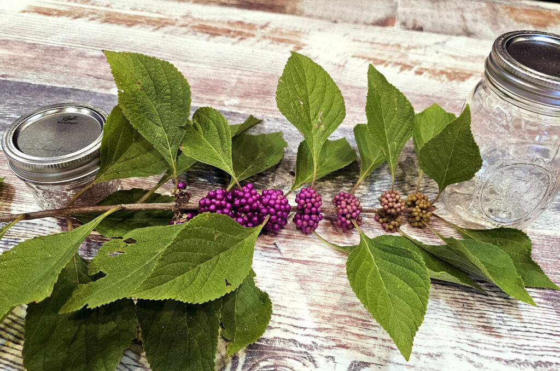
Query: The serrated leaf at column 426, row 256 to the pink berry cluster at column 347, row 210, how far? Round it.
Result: 6 cm
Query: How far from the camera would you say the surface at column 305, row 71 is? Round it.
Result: 41 cm
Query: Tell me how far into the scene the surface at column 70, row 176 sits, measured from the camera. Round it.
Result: 40 cm
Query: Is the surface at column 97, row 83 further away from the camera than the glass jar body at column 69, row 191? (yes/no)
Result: yes
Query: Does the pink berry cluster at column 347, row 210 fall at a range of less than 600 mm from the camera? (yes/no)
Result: yes
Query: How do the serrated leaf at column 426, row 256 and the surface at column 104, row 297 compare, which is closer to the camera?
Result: the surface at column 104, row 297
